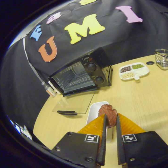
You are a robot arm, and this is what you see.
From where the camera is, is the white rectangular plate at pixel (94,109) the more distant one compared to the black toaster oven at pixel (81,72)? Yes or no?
no
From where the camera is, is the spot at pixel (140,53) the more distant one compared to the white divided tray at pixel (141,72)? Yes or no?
yes
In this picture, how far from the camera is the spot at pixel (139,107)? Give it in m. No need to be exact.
0.18 metres
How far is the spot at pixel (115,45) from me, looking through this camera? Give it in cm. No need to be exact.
52 centimetres
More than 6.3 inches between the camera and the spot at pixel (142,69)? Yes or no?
yes
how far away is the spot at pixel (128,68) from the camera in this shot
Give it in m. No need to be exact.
0.38 metres
